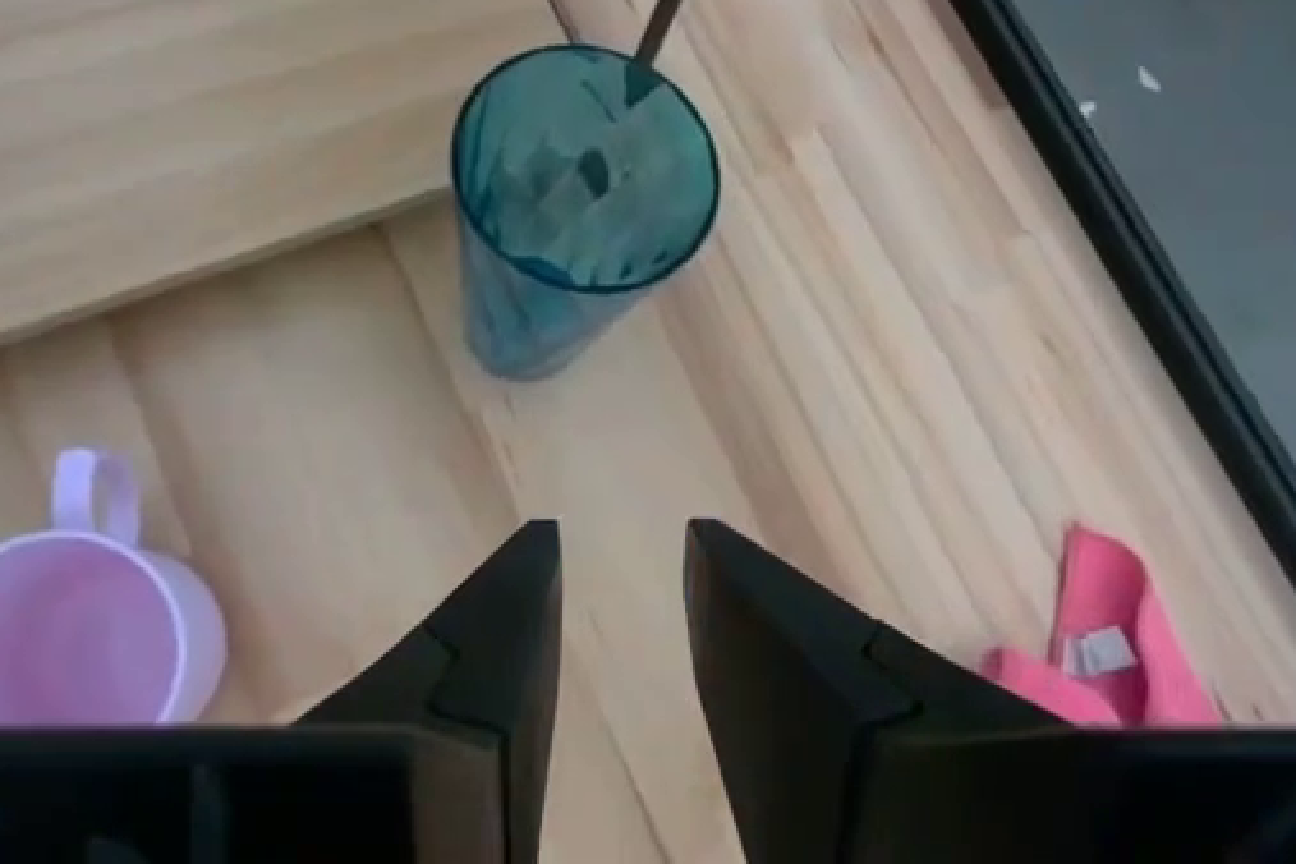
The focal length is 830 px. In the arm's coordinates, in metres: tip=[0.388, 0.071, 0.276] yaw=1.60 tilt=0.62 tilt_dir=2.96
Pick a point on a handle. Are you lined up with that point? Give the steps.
Handle: at (93, 469)
Spot straight below the gripper: (487, 601)
Offset right in the image ≈ -0.150 m
Offset up in the image ≈ 0.043 m
Image right, in the arm's axes = (cos(yaw), sin(yaw)) = (cos(1.60), sin(1.60)) = (-0.029, 1.000)
Image up, in the arm's axes = (-sin(yaw), cos(yaw)) = (-1.000, -0.029)
Move = offset right × image right + offset up × image up = -0.150 × (-0.029, 1.000) + 0.043 × (-1.000, -0.029) = (-0.039, -0.151) m
New position = tip + move = (0.388, 0.071) + (-0.039, -0.151) = (0.349, -0.080) m
Distance to move = √((-0.039)² + (-0.151)²) = 0.156 m
Lined up (within 0.02 m)? 0.156 ≥ 0.02, so no
